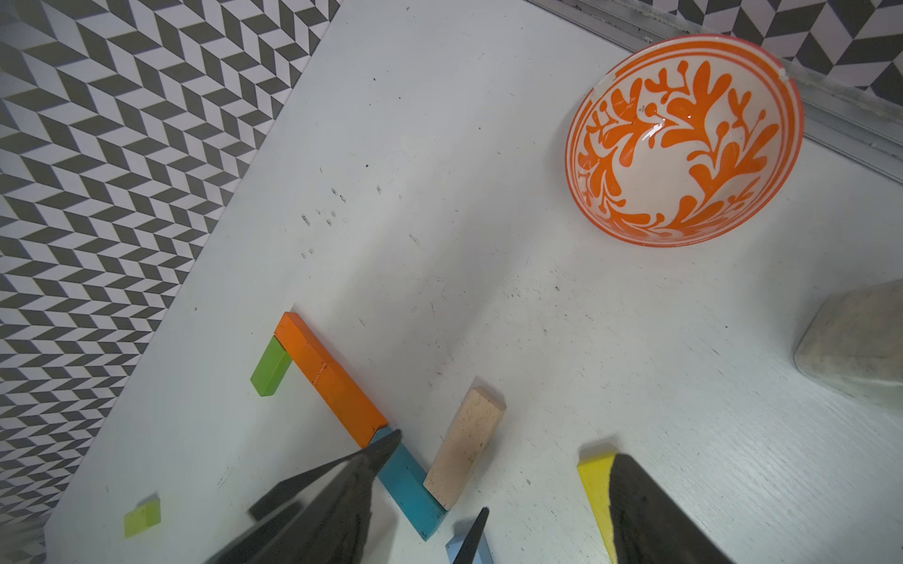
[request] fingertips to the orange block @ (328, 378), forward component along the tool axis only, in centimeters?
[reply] 18.1 centimeters
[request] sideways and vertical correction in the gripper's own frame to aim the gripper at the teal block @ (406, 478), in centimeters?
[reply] Left: 5.6 centimeters, then down: 16.2 centimeters
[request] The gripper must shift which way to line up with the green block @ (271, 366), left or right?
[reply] Left
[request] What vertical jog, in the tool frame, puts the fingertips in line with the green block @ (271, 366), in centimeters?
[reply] Down: 14.1 centimeters
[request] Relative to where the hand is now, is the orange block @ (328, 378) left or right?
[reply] Left
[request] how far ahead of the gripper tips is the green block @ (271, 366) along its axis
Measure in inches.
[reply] 8.5 inches
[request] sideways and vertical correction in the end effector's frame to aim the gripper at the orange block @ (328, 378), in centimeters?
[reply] Left: 14.3 centimeters, then down: 12.6 centimeters
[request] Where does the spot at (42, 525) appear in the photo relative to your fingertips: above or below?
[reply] Below
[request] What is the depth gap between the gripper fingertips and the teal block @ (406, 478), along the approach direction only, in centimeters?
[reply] 10.8 centimeters
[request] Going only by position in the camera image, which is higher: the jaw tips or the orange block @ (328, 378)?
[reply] The orange block @ (328, 378)
